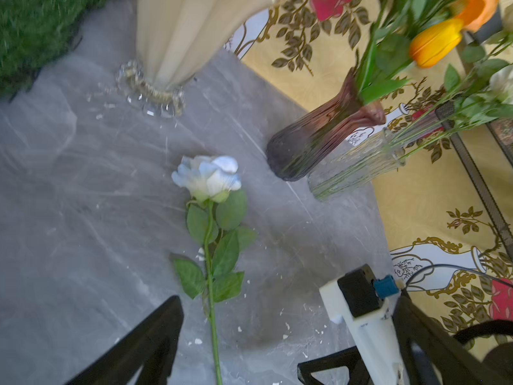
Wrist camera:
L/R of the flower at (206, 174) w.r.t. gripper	left
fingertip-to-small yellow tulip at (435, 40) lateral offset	15.3 cm right
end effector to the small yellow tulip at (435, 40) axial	19.4 cm
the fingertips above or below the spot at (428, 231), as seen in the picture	below
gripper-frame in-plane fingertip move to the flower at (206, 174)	10.0 cm left, then 2.4 cm down
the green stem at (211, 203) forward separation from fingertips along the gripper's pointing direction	19.6 cm
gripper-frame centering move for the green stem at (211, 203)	10.3 cm left, then 6.8 cm down
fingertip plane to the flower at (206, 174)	19.3 cm
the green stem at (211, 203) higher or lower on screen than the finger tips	higher
